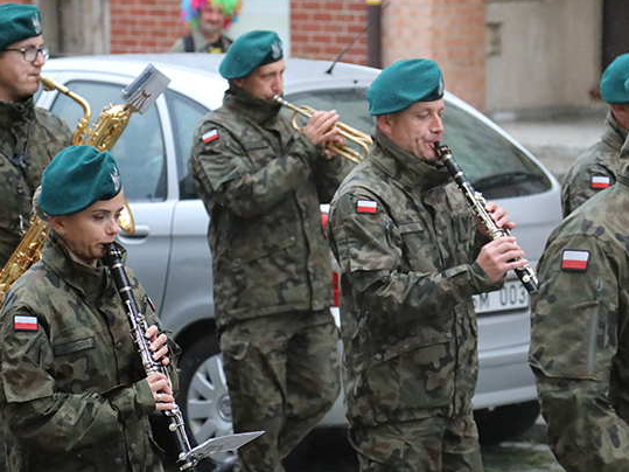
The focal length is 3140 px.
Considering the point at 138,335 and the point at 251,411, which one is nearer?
the point at 138,335

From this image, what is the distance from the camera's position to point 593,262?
6710 mm

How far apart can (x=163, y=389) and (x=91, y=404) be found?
0.67ft

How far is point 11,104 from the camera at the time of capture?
11680mm

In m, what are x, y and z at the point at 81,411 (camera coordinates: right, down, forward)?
(-0.62, 0.47, 8.33)

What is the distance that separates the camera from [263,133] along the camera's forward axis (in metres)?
13.0

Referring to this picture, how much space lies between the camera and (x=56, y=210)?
8579 millimetres

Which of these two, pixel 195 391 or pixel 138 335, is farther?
pixel 195 391

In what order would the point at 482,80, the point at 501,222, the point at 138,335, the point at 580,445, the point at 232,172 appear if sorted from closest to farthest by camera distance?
the point at 580,445 → the point at 138,335 → the point at 501,222 → the point at 232,172 → the point at 482,80

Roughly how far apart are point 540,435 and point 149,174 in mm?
2584

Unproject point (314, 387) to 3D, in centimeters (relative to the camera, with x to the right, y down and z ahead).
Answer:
(0, 62, 1294)

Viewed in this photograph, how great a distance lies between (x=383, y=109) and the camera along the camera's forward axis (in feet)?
34.6

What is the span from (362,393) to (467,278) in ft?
2.21

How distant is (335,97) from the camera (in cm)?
1482

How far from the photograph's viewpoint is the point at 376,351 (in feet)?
34.1

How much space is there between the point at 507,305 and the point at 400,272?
3.89m

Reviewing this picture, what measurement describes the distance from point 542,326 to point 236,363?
6018mm

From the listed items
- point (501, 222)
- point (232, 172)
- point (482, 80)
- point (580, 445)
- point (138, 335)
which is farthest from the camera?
point (482, 80)

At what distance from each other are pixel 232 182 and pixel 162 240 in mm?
2053

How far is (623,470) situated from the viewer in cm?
653

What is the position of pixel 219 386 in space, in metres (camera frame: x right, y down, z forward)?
(-0.43, 0.68, 14.29)

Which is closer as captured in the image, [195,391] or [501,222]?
[501,222]

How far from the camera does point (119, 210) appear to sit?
29.0 ft
